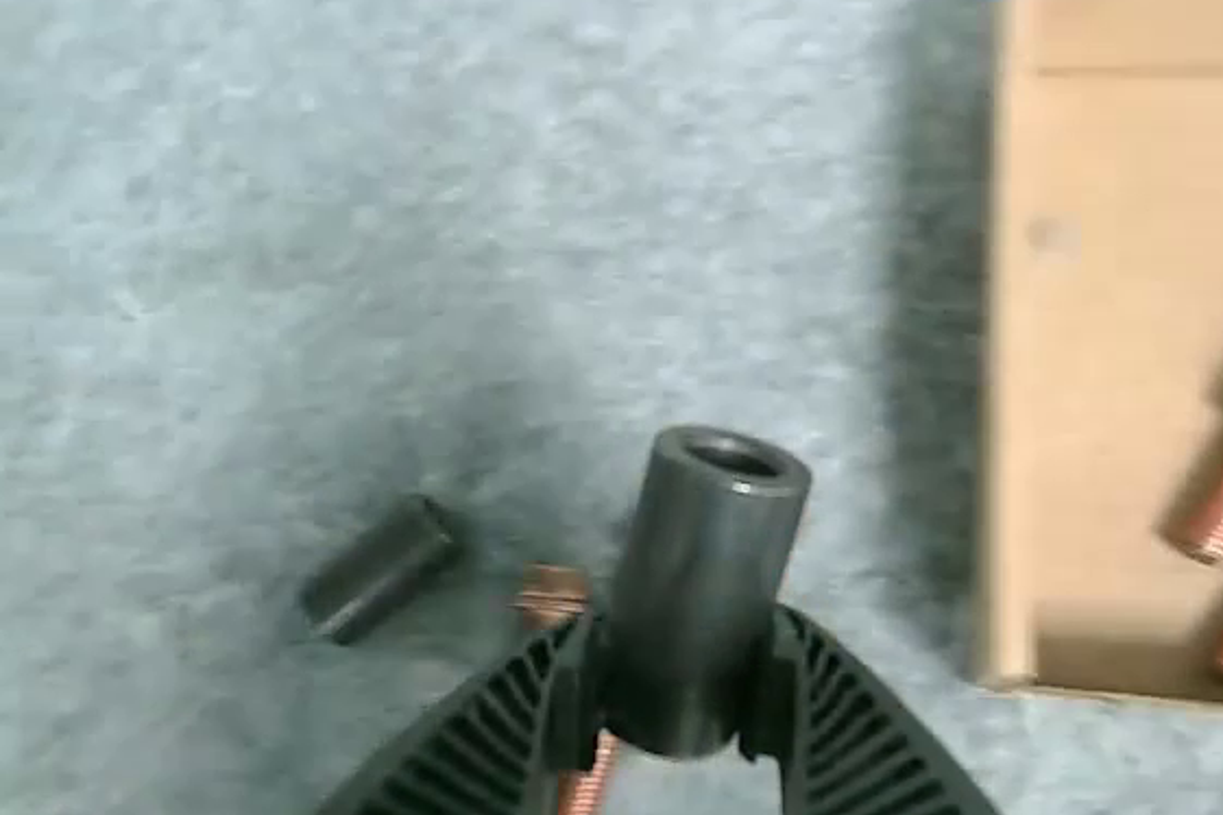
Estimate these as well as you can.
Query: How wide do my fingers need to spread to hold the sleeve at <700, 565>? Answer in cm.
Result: 1.9
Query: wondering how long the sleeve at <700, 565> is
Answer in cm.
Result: 4.0
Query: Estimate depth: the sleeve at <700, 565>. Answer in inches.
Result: 4.3
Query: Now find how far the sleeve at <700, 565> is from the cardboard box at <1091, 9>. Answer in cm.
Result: 18.0
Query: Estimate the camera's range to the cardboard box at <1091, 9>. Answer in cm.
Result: 22.1
